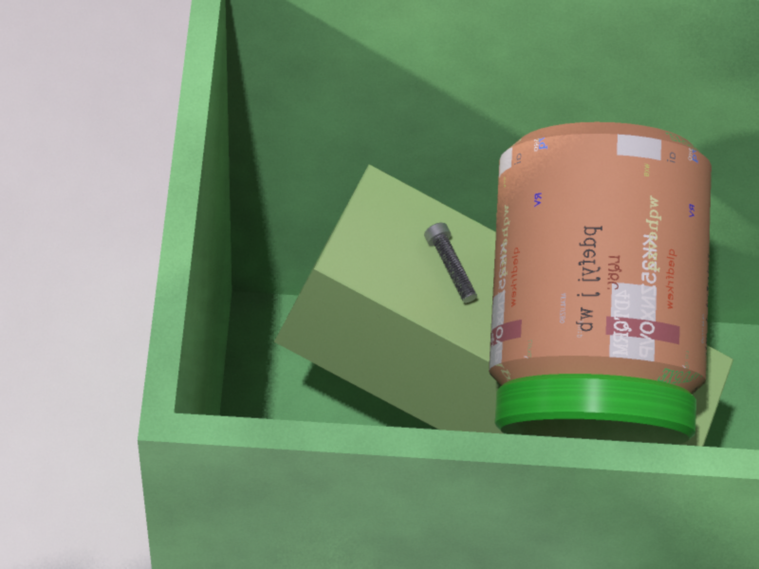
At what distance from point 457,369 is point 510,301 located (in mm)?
65

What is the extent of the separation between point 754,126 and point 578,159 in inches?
5.10

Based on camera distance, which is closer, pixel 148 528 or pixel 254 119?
pixel 148 528

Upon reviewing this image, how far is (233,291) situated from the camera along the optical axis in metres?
0.884

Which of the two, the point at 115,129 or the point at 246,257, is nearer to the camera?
the point at 246,257

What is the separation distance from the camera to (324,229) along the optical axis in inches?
33.04

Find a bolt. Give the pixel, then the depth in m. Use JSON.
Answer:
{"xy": [450, 260], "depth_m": 0.723}

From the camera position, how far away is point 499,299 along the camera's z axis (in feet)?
2.223

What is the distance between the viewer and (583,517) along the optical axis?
630 millimetres

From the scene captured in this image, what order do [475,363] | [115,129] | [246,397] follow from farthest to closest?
[115,129] → [246,397] → [475,363]

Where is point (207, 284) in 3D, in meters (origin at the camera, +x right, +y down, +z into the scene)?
(-0.062, 0.000, 0.718)

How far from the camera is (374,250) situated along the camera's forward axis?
0.724 meters

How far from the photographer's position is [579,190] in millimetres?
662

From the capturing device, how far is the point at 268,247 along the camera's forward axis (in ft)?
2.798

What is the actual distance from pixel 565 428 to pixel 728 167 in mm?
171

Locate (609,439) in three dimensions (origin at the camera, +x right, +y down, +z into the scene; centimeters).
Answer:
(7.9, 5.4, 68.7)

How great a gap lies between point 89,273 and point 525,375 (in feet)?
0.948

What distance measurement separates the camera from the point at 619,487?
2.005ft
